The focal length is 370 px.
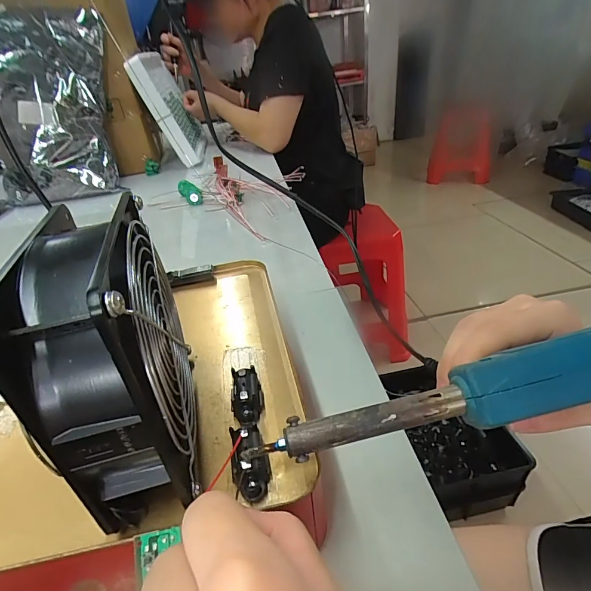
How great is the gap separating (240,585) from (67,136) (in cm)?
91.1

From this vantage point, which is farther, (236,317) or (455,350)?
(236,317)

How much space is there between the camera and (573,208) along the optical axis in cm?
223.5

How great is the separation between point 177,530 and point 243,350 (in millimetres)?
129

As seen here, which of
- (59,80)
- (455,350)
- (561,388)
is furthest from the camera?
(59,80)

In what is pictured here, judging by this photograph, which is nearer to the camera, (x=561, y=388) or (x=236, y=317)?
(x=561, y=388)

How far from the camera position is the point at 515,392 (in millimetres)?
161

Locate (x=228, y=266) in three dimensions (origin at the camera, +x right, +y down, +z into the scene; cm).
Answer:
(-6.5, -2.7, 35.6)

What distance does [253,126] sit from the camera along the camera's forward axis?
0.969 meters

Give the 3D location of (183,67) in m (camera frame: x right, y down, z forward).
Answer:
(-0.328, -0.661, 1.078)

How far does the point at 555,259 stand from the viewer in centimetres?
190.6

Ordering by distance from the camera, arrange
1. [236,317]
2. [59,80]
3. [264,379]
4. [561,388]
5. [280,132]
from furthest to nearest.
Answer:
[280,132] → [59,80] → [236,317] → [264,379] → [561,388]

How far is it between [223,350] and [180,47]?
1025mm

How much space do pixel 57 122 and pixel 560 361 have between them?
91.9cm

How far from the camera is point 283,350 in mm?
257

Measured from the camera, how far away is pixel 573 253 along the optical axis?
1.897 m

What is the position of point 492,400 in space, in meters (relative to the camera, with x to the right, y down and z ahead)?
(0.083, 0.045, 0.163)

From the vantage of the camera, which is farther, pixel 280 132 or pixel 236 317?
pixel 280 132

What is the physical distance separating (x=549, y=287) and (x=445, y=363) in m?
1.937

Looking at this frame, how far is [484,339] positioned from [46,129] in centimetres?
88.8

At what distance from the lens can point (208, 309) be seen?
12.10 inches

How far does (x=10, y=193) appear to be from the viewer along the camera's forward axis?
0.793 meters

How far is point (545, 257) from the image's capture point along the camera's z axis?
1.929m
